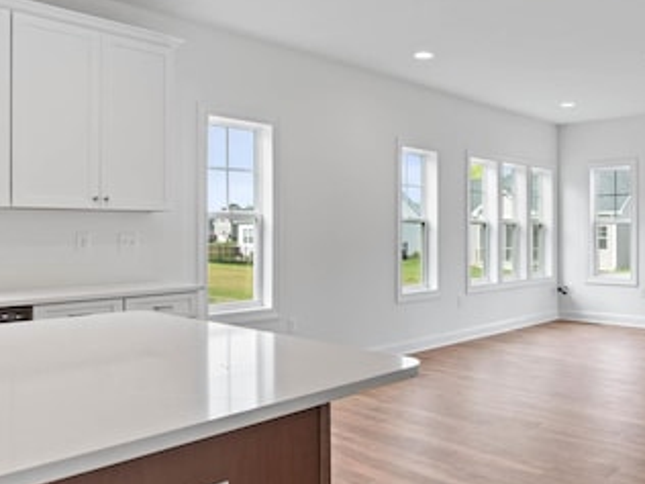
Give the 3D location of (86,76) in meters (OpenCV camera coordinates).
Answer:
(-1.33, -0.96, 4.03)

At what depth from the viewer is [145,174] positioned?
14.2 ft

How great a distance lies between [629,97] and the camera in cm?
671

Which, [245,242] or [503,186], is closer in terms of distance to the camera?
[245,242]

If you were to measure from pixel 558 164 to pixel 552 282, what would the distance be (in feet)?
5.38

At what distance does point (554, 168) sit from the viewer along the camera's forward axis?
8.52 metres

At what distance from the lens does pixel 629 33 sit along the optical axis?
4.57 meters

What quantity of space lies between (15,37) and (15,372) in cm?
265

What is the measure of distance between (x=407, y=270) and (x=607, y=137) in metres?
3.60

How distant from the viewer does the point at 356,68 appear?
5.93 metres

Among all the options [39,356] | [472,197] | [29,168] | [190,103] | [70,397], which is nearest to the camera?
[70,397]

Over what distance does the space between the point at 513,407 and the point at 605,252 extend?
4611 mm

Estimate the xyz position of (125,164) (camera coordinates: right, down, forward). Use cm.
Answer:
(-117, -48, 422)

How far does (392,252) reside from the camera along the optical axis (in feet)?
20.6

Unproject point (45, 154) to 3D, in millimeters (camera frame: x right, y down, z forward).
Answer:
(-1505, -489, 3910)

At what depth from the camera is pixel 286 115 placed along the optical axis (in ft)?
17.7

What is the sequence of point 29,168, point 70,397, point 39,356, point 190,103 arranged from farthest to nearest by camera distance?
point 190,103 → point 29,168 → point 39,356 → point 70,397

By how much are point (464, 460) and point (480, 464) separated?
0.35 ft

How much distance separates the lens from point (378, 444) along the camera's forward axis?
3.83m

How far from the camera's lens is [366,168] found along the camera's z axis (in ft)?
19.8

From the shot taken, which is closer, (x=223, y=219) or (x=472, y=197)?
(x=223, y=219)

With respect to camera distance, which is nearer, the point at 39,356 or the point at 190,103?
the point at 39,356

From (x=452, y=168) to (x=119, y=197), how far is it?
3847mm
